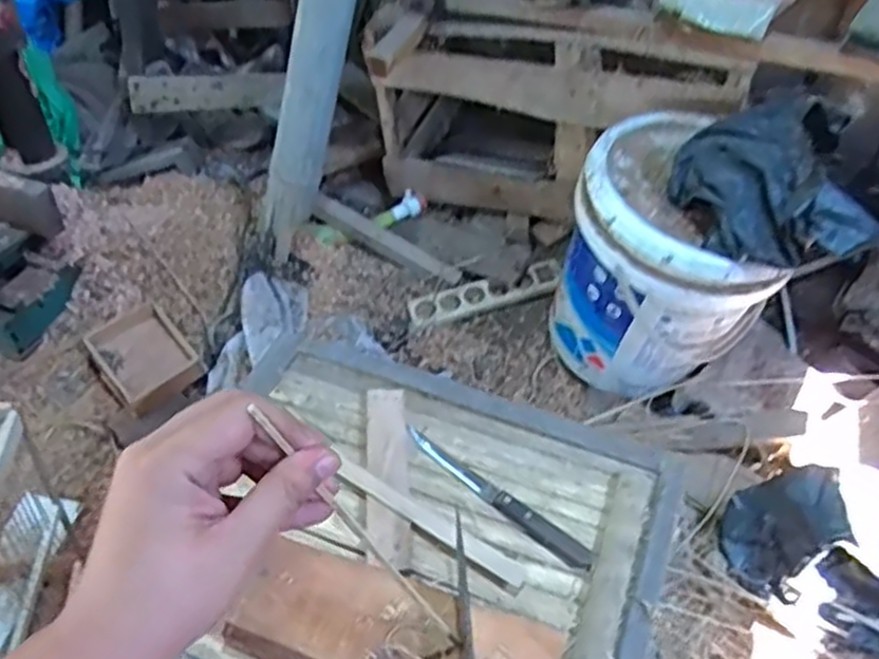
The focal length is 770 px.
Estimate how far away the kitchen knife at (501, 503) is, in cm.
66.1
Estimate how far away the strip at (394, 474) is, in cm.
66.7
